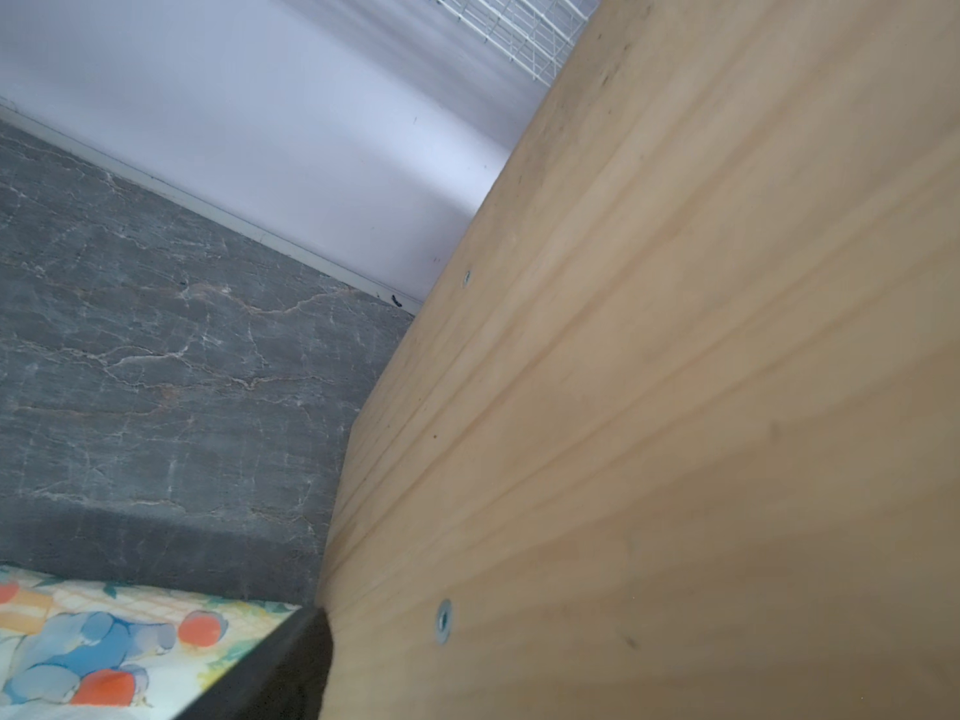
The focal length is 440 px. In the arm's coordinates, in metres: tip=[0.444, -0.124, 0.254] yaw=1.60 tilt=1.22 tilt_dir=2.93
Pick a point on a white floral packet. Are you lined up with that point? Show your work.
White floral packet: at (62, 648)
Going straight down, the gripper lands at: (520, 638)
Offset right in the picture ≈ -0.103 m
Offset up in the picture ≈ 0.017 m, ignoring height (the point only appears below the landing spot because of the viewpoint)
Picture right, in the arm's axes = (cos(yaw), sin(yaw)) = (cos(1.60), sin(1.60)) = (-0.029, 1.000)
Picture up, in the arm's axes = (-sin(yaw), cos(yaw)) = (-1.000, -0.029)
Move = offset right × picture right + offset up × picture up = -0.103 × (-0.029, 1.000) + 0.017 × (-1.000, -0.029) = (-0.014, -0.103) m
New position = tip + move = (0.444, -0.124) + (-0.014, -0.103) = (0.430, -0.227) m
Length of the move = √((-0.014)² + (-0.103)²) = 0.104 m
Lined up (within 0.02 m)? 0.104 ≥ 0.02, so no
